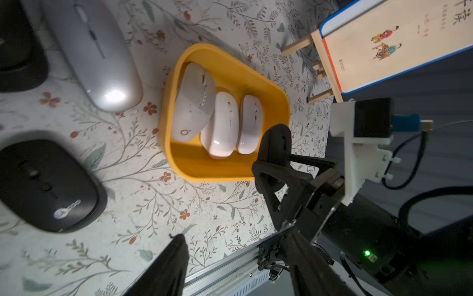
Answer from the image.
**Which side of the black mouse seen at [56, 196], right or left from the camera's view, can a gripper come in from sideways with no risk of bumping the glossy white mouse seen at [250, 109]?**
left

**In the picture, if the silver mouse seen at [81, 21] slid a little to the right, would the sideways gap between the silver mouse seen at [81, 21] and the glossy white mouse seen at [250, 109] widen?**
no

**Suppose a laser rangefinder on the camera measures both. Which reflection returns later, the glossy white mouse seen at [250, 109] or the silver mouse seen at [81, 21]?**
the glossy white mouse

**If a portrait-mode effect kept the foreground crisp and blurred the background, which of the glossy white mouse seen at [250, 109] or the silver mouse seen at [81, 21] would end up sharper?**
the silver mouse

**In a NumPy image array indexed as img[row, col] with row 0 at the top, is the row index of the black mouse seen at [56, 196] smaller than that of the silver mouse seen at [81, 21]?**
no

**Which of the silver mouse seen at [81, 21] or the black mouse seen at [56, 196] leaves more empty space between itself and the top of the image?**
the black mouse

